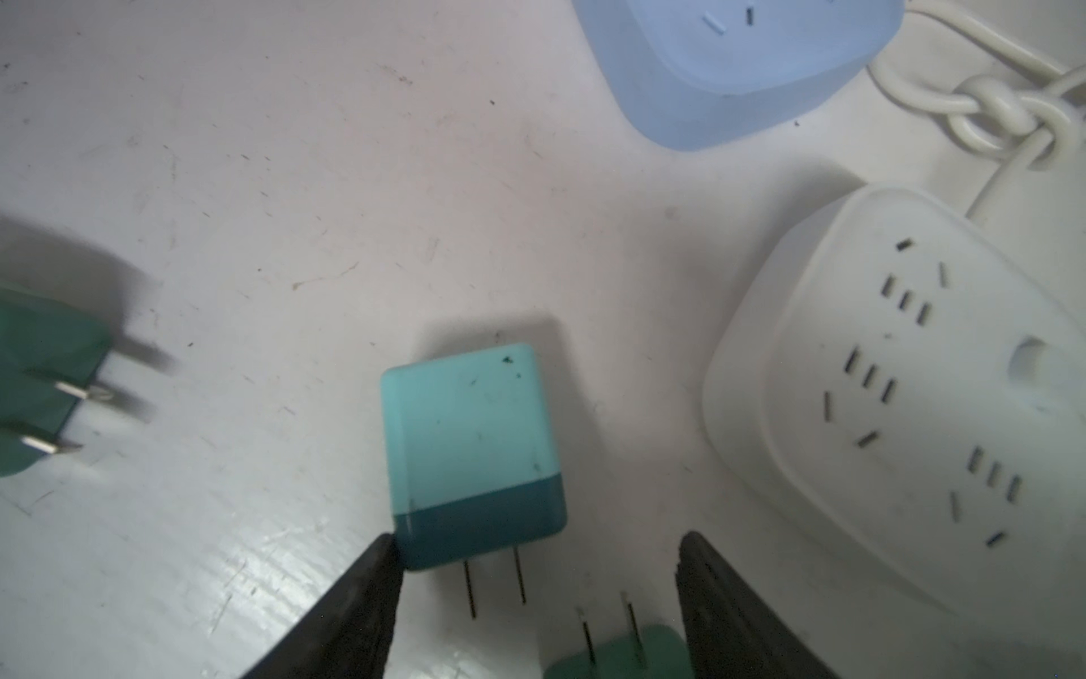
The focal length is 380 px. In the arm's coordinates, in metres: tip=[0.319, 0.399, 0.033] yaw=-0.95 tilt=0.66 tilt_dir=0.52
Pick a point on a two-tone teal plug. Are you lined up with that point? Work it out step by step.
Two-tone teal plug: at (470, 459)
Where the gripper would land if it went straight down: (537, 551)
Offset right in the picture ≈ -0.016 m
Offset up in the picture ≈ 0.022 m
Picture right, in the arm's axes = (cos(yaw), sin(yaw)) = (cos(-0.95), sin(-0.95)) = (0.582, -0.813)
Picture up, in the arm's axes = (-sin(yaw), cos(yaw)) = (0.813, 0.582)
Move = offset right × picture right + offset up × picture up = -0.016 × (0.582, -0.813) + 0.022 × (0.813, 0.582) = (0.009, 0.026) m
New position = tip + move = (0.319, 0.399) + (0.009, 0.026) = (0.328, 0.425) m
Length of the move = √(0.009² + 0.026²) = 0.028 m
Lined up (within 0.02 m)? 0.028 ≥ 0.02, so no
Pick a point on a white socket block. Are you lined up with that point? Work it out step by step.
White socket block: at (917, 382)
Where the gripper would land if it went straight down: (537, 551)
Offset right in the picture ≈ 0.104 m
Offset up in the picture ≈ 0.039 m
Picture right, in the arm's axes = (cos(yaw), sin(yaw)) = (cos(-0.95), sin(-0.95)) = (0.582, -0.813)
Picture up, in the arm's axes = (-sin(yaw), cos(yaw)) = (0.813, 0.582)
Move = offset right × picture right + offset up × picture up = 0.104 × (0.582, -0.813) + 0.039 × (0.813, 0.582) = (0.092, -0.062) m
New position = tip + move = (0.319, 0.399) + (0.092, -0.062) = (0.411, 0.337) m
Length of the move = √(0.092² + (-0.062)²) = 0.111 m
Lined up (within 0.02 m)? 0.111 ≥ 0.02, so no
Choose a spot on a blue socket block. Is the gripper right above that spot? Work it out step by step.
Blue socket block: at (747, 64)
Where the gripper would land if it went straight down: (537, 551)
Offset right in the picture ≈ 0.062 m
Offset up in the picture ≈ 0.126 m
Picture right, in the arm's axes = (cos(yaw), sin(yaw)) = (cos(-0.95), sin(-0.95)) = (0.582, -0.813)
Picture up, in the arm's axes = (-sin(yaw), cos(yaw)) = (0.813, 0.582)
Move = offset right × picture right + offset up × picture up = 0.062 × (0.582, -0.813) + 0.126 × (0.813, 0.582) = (0.139, 0.023) m
New position = tip + move = (0.319, 0.399) + (0.139, 0.023) = (0.458, 0.422) m
Length of the move = √(0.139² + 0.023²) = 0.141 m
Lined up (within 0.02 m)? 0.141 ≥ 0.02, so no
